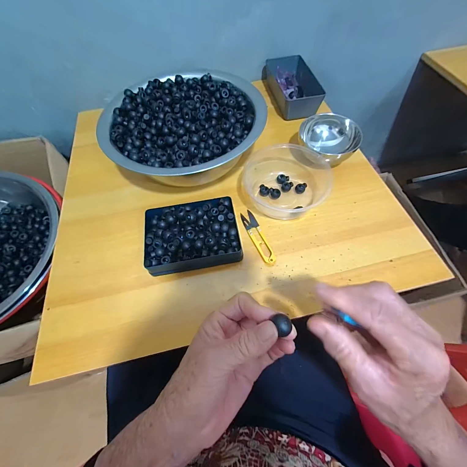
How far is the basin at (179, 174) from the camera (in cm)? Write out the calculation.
Endpoints: (103, 152), (266, 104)
True span: about 33.6 cm
Apparent span = sqrt((266 - 103)^2 + (152 - 104)^2) = 170 px
Focal length: about 230 px
Depth = focal length * true span / apparent span = 230 * 33.6 / 170 = 45.5 cm
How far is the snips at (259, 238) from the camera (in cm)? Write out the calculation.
Endpoints: (246, 210), (274, 264)
True span: about 9.9 cm
Apparent span = sqrt((274 - 246)^2 + (264 - 210)^2) = 61 px
Depth = focal length * true span / apparent span = 230 * 9.9 / 61 = 37.3 cm
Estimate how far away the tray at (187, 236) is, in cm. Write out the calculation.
Endpoints: (144, 244), (238, 229)
True span: about 15.2 cm
Apparent span = sqrt((238 - 144)^2 + (244 - 229)^2) = 95 px
Depth = focal length * true span / apparent span = 230 * 15.2 / 95 = 36.8 cm
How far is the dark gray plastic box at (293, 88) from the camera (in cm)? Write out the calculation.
Endpoints: (279, 57), (308, 117)
True span: about 15.8 cm
Apparent span = sqrt((308 - 279)^2 + (117 - 57)^2) = 67 px
Depth = focal length * true span / apparent span = 230 * 15.8 / 67 = 54.2 cm
